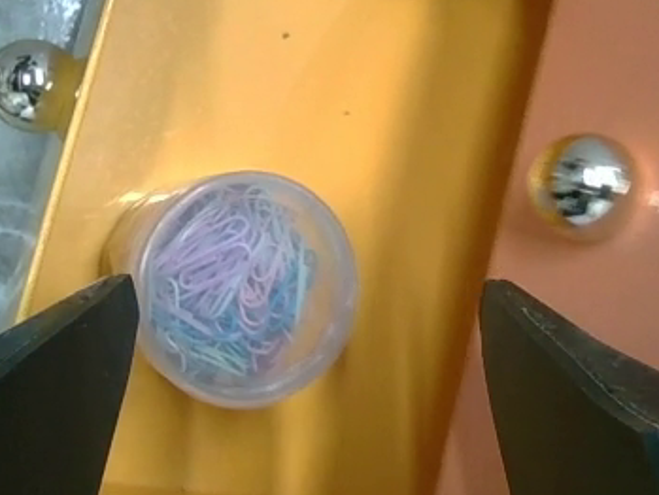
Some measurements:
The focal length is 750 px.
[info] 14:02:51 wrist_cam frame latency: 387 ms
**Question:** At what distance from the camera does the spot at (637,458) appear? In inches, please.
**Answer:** Roughly 2.9in from the viewpoint.

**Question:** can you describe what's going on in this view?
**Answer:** a round clear container full of pastel paper clips sits on a yellow-orange surface, seen from above. there are shiny round knobs to the left and right, and a salmon-coloured panel on the right side. two dark gripper fingers poke in from the lower edges.

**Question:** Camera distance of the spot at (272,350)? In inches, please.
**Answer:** I'd estimate 7.5in.

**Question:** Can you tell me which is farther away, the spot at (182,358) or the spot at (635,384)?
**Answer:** The farther one is the spot at (182,358).

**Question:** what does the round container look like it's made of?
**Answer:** clear plastic, or maybe glass

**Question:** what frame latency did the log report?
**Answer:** 387 ms

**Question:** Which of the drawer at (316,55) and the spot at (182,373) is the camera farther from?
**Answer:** The farther one is the drawer at (316,55).

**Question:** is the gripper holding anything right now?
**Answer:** no, the fingers are spread apart and don't seem to be gripping anything.

